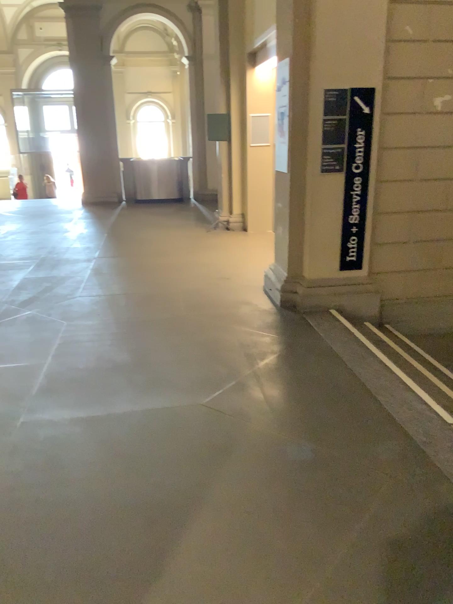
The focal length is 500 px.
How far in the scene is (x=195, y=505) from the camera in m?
2.14

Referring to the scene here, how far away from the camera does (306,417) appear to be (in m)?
2.78

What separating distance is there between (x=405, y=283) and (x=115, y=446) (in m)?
3.29

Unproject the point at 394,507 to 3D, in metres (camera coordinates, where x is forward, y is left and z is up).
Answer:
(2.11, -0.71, -0.89)

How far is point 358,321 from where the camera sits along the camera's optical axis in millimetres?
4344

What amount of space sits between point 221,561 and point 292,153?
3.41 metres

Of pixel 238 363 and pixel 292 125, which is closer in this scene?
pixel 238 363

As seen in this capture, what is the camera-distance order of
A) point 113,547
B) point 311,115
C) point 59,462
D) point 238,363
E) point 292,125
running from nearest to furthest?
point 113,547 → point 59,462 → point 238,363 → point 311,115 → point 292,125

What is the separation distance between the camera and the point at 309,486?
225 cm

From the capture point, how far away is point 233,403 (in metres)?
2.94

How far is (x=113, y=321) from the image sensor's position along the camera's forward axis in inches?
169

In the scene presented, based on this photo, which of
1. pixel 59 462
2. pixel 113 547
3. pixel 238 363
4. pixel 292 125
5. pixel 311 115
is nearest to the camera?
pixel 113 547

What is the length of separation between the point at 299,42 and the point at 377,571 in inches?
145

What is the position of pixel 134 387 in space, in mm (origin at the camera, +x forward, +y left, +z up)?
(3170, 575, -578)

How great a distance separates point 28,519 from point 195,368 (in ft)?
5.01

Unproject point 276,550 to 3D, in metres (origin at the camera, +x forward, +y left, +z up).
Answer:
(1.91, -0.19, -0.97)

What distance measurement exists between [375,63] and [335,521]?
346 centimetres

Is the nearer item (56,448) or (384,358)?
(56,448)

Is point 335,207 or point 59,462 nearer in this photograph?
point 59,462

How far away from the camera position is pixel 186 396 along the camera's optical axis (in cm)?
304

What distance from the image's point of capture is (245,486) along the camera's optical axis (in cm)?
225

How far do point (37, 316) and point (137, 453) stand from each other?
2.35 meters

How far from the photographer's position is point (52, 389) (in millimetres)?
3154
